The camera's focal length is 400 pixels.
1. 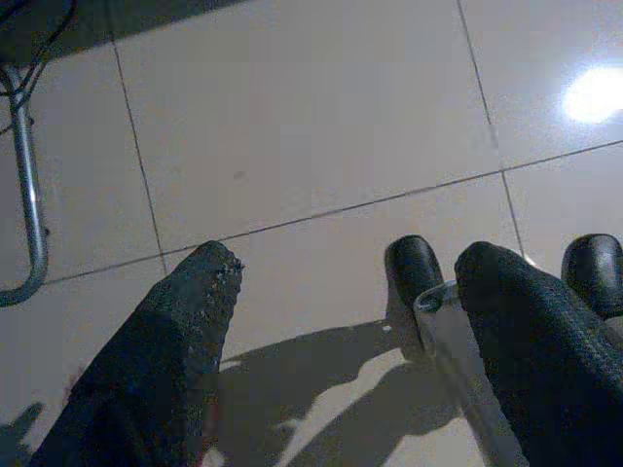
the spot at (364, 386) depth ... 24.4 inches.
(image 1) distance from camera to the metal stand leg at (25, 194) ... 26.4 inches.
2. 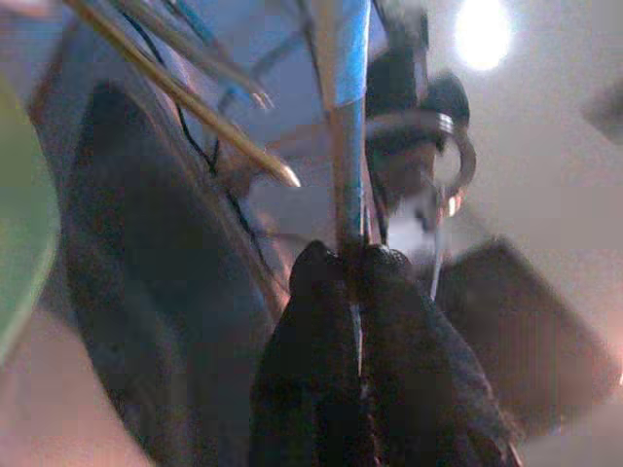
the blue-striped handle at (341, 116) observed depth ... 3.0 inches.
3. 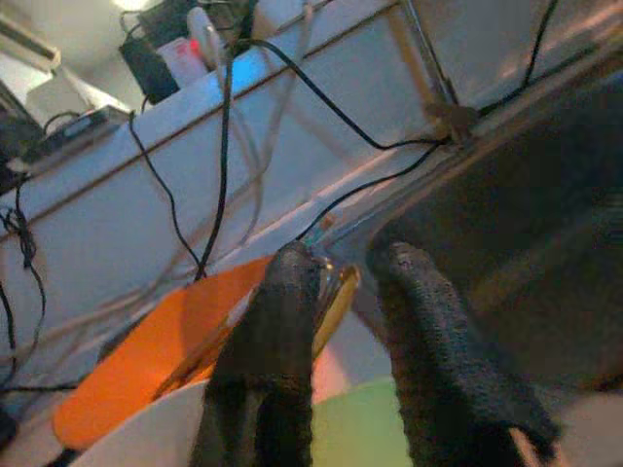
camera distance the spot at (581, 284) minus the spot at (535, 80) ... -4.4 inches.
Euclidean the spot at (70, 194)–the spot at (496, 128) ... 20.9 inches.
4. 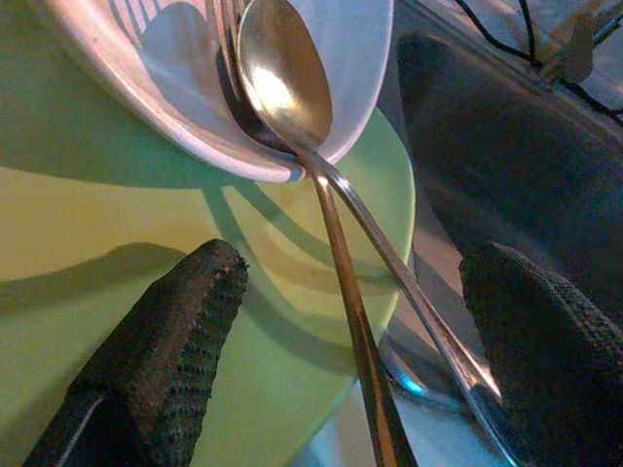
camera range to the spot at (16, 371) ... 3.0 inches.
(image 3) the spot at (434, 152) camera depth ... 21.3 inches.
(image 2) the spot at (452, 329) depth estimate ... 2.7 inches.
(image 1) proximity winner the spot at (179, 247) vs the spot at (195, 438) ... The spot at (195, 438).
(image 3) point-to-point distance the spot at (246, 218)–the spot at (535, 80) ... 18.1 inches.
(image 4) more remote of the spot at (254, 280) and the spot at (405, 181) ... The spot at (405, 181).
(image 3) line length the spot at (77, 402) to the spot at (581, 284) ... 20.5 inches.
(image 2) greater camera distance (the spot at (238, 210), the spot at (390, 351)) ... The spot at (238, 210).
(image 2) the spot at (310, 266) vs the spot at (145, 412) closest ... The spot at (310, 266).
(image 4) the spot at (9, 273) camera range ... 3.4 inches.
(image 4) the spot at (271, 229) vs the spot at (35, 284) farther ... The spot at (271, 229).
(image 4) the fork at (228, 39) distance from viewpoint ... 5.1 inches.
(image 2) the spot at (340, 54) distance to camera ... 2.8 inches.
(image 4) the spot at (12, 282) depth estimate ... 3.3 inches.
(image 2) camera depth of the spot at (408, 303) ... 2.7 inches.
